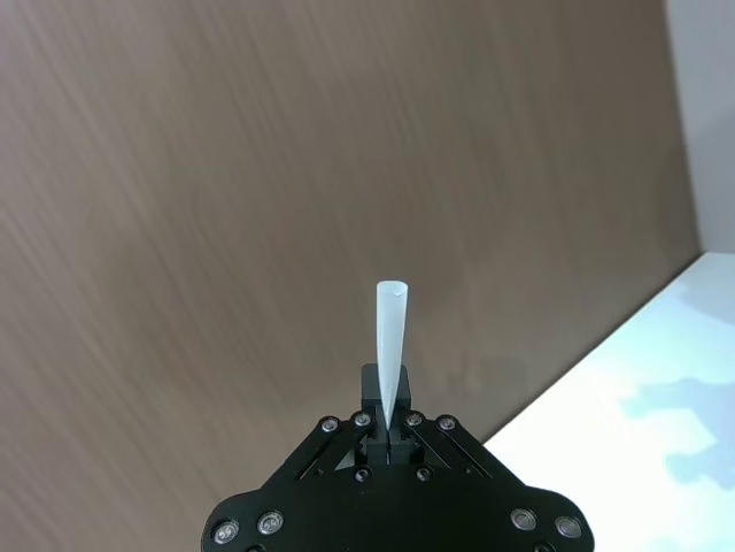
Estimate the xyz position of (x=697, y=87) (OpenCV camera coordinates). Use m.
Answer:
(0.402, -0.230, 0.543)

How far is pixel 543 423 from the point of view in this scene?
53.5 centimetres

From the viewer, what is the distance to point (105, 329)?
1.082ft

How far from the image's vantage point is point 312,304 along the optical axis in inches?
16.34

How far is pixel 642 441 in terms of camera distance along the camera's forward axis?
467mm

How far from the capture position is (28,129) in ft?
0.947

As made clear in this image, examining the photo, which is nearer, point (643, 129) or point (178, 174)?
point (178, 174)

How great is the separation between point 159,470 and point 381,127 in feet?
1.156

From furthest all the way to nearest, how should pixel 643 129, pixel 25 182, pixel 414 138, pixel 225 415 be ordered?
pixel 643 129 > pixel 414 138 > pixel 225 415 > pixel 25 182

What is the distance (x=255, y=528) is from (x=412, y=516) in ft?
0.132

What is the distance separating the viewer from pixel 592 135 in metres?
0.575

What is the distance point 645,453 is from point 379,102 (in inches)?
17.11

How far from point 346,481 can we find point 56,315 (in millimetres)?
282

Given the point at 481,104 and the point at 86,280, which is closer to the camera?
the point at 86,280

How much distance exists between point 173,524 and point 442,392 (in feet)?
0.960

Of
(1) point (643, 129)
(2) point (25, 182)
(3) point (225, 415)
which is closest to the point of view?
(2) point (25, 182)

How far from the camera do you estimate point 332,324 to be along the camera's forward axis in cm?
42.8

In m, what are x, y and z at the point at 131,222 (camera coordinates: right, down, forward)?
(-0.172, -0.041, 0.329)

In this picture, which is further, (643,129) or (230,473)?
(643,129)

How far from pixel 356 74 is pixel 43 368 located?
1.104 ft

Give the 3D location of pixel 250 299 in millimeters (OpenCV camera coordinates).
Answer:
(-98, 18, 385)

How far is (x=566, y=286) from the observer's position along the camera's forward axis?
0.599 metres

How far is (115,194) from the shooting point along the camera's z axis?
1.052ft
